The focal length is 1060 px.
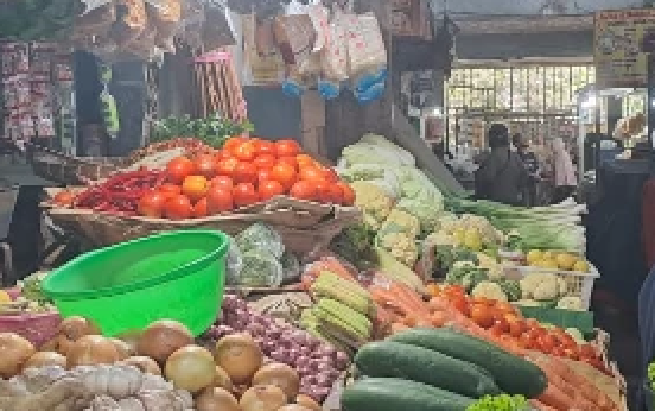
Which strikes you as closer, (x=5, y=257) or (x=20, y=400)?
(x=20, y=400)

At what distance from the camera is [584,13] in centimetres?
1775

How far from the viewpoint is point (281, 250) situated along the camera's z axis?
4.70 meters

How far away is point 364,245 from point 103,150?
12.4ft

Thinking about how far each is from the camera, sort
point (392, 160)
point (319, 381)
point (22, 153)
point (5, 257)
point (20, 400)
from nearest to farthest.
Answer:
point (20, 400)
point (319, 381)
point (5, 257)
point (22, 153)
point (392, 160)

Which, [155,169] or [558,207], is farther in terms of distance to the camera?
[558,207]

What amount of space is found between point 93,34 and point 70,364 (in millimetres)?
4209

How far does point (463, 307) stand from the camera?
552 centimetres

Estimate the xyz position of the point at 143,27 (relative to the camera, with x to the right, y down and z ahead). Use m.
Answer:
(-1.15, -1.11, 6.60)

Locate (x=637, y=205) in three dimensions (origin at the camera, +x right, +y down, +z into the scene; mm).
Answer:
(3219, -1, 10914)

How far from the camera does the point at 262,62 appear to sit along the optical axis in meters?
8.52

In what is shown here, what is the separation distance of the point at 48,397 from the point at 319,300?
2.24 m

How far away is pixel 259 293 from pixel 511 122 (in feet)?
80.8

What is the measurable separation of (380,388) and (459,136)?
26099 millimetres

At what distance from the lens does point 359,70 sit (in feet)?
27.0

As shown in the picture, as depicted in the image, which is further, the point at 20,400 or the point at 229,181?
the point at 229,181

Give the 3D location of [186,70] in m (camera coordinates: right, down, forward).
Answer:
(-1.38, -1.32, 10.35)

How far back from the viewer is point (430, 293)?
5831 millimetres

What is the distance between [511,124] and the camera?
92.7 ft

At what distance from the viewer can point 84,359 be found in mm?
2717

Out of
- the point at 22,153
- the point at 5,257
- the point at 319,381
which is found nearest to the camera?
the point at 319,381

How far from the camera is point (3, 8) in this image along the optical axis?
247 inches

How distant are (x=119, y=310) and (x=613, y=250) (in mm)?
8559
